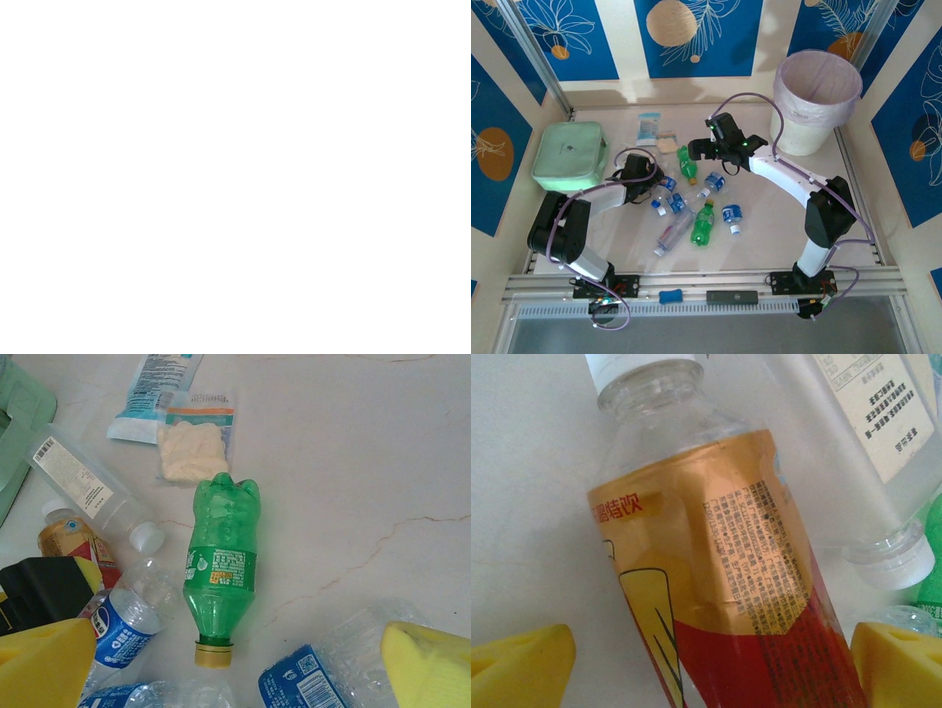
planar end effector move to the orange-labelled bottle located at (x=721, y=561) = Right 0.2 centimeters, up 3.9 centimeters.
